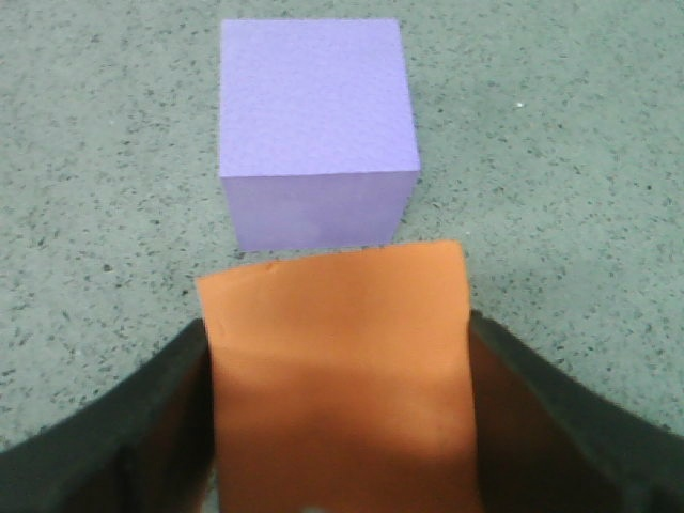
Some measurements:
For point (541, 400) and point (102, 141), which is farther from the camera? Point (102, 141)
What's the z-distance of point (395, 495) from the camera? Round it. Around 10 cm
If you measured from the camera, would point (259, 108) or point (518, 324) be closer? Point (259, 108)
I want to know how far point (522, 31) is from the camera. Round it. Around 27 cm
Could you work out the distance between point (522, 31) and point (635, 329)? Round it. Around 15 cm
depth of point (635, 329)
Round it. Around 20 cm
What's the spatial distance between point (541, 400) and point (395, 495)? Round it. Around 4 cm
